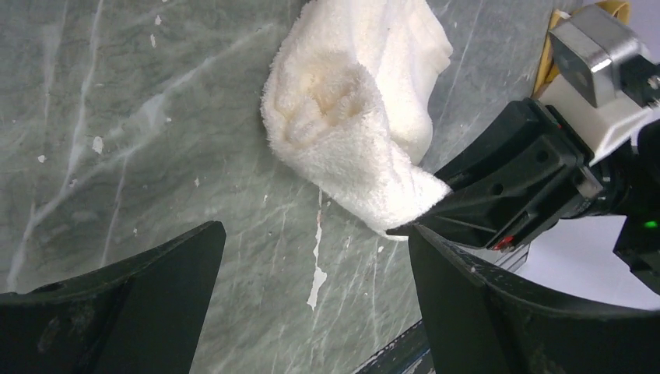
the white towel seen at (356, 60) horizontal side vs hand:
Right.
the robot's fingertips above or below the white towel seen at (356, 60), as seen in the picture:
Below.
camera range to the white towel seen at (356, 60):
7.4 inches.
